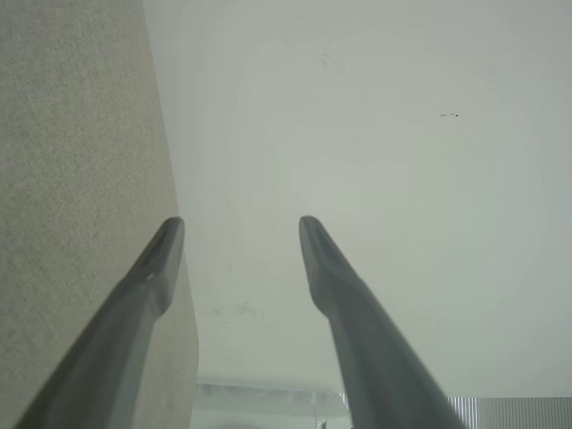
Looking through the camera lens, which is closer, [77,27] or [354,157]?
[77,27]

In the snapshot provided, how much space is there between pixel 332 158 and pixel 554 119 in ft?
1.48

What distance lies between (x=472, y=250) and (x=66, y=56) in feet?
3.06

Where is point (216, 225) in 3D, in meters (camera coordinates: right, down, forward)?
(-0.176, 0.028, 0.726)

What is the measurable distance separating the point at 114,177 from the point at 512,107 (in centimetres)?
72.0

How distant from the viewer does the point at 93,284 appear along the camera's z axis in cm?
20.7

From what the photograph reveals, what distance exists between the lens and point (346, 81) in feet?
1.81

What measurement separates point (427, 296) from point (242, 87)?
0.79 meters

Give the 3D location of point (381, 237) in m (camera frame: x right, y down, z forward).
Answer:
(0.240, 0.059, 0.784)

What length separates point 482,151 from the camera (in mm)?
658

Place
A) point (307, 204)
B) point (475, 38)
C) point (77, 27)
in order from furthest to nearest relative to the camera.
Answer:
1. point (307, 204)
2. point (475, 38)
3. point (77, 27)

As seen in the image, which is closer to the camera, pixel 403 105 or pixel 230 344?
pixel 403 105

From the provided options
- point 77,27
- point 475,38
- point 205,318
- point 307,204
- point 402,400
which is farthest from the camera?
point 205,318

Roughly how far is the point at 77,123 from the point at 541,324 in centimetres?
132.1

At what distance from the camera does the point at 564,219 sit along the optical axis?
0.78 metres

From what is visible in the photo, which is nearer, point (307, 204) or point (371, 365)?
point (371, 365)

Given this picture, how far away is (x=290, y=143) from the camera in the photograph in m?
0.61

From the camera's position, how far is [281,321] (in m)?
0.98

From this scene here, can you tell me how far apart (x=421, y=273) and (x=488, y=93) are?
1.605ft

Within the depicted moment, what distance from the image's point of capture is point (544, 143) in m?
0.66

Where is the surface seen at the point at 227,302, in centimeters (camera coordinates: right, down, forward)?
(-18.3, 27.3, 90.4)

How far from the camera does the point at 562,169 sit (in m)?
0.69

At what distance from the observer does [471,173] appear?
0.69 m
